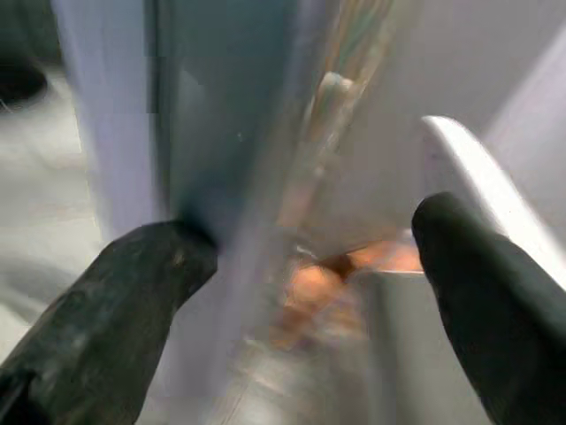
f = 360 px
The point at x=270, y=193 has a depth from the camera of 9.0 cm.
Judging by eye, the point at x=531, y=271 is 6.7 cm from the camera.
In this image, the depth of the point at x=240, y=397 is roughly 82.9 cm.
From where the picture was taken, the point at x=118, y=291 is about 6.2 cm away.
